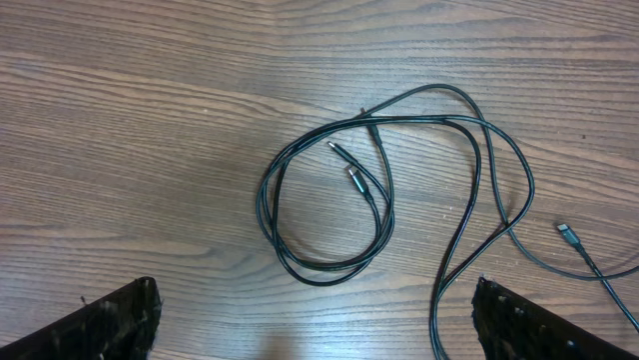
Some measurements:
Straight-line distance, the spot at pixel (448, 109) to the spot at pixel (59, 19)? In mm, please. about 395 millimeters
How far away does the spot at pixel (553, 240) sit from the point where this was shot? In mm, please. about 352 millimeters
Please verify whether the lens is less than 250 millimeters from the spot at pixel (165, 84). no
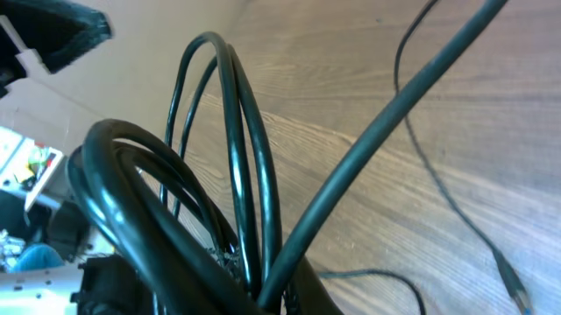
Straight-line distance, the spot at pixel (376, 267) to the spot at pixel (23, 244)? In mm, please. about 3810 millimeters
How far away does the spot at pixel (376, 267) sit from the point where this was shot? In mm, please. about 317 millimeters
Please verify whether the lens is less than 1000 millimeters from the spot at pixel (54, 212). no
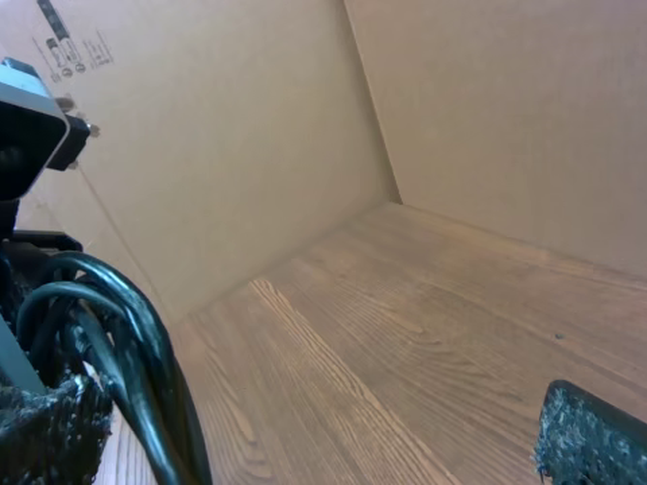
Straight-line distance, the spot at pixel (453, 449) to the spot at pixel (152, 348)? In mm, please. about 454 millimeters
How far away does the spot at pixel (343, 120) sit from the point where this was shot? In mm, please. about 1036 millimeters
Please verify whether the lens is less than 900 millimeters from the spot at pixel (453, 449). yes
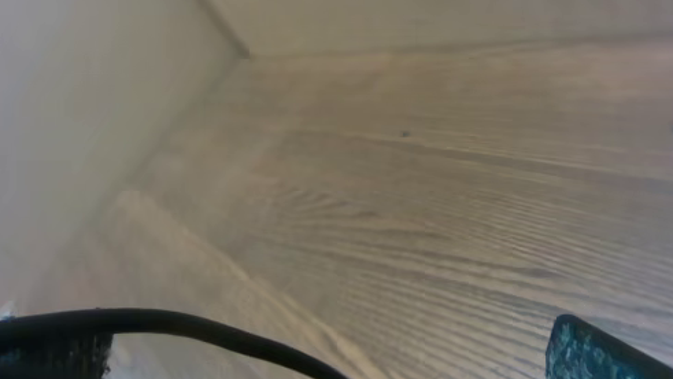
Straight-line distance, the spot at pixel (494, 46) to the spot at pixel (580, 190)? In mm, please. about 242 millimeters
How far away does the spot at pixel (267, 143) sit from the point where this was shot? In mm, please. about 688 millimeters
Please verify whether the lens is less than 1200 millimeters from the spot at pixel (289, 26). yes
